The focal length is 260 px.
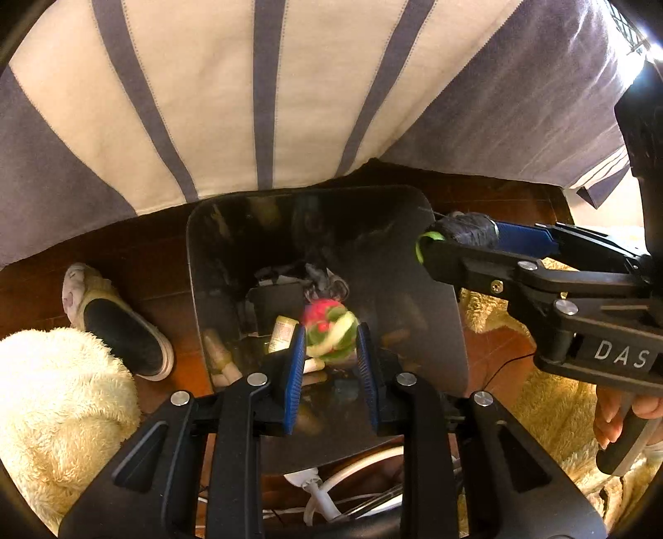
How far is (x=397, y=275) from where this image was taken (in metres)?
0.188

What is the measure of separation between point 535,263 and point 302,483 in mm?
407

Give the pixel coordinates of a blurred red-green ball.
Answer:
[330, 332]

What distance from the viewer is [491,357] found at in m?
0.534

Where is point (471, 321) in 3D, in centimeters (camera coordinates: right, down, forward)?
(20.9, 8.0, 33.8)

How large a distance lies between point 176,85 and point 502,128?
0.679 feet

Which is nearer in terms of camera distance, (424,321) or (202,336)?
(202,336)

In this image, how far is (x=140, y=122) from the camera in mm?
75

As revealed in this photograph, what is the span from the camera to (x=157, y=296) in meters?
0.321

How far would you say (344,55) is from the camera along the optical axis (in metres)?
0.076

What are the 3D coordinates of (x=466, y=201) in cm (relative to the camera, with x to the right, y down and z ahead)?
(31.9, -15.9, 53.6)

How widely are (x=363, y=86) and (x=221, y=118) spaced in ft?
0.219

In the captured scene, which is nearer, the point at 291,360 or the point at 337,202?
the point at 291,360

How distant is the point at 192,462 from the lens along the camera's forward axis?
4.6cm

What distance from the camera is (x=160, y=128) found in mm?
85

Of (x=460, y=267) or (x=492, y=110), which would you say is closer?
(x=460, y=267)

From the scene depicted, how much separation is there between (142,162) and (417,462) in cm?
16.9

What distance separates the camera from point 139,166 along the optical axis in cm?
10.1

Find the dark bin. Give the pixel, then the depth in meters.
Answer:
[419, 299], 0.188 meters
